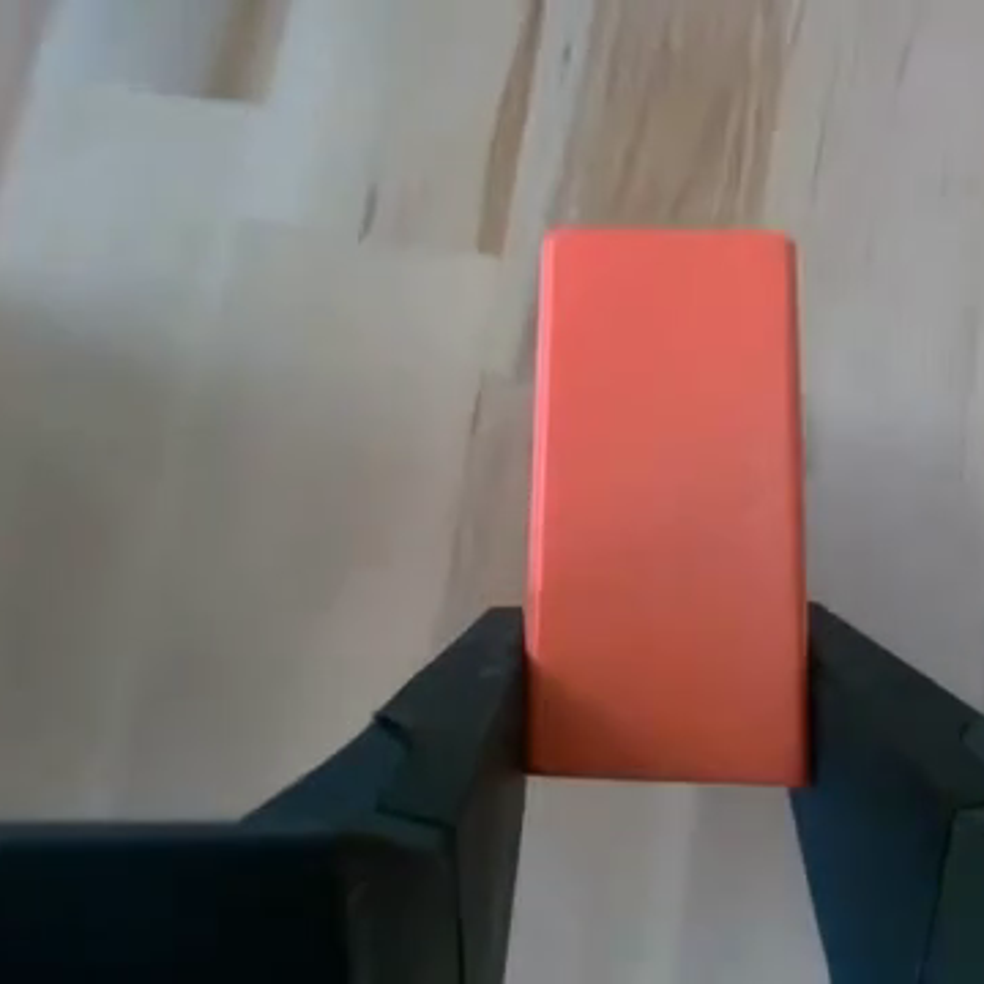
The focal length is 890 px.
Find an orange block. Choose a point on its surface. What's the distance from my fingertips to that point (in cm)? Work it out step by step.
Where the fingertips would meet: pixel (654, 655), depth ≈ 11.0 cm
Orange block: pixel (665, 610), depth ≈ 9.1 cm
Ahead = object depth - fingertip depth = 9.1 - 11.0 = -1.9 cm
Right of the fingertips ≈ -0.1 cm
Down from the fingertips ≈ -0.8 cm
Straight-line distance = √(ahead² + right² + down²) = √((-1.9)² + (-0.1)² + (-0.8)²) = 2.1 cm
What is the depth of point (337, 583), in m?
0.143
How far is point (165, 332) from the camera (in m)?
0.151
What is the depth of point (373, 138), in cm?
15.6
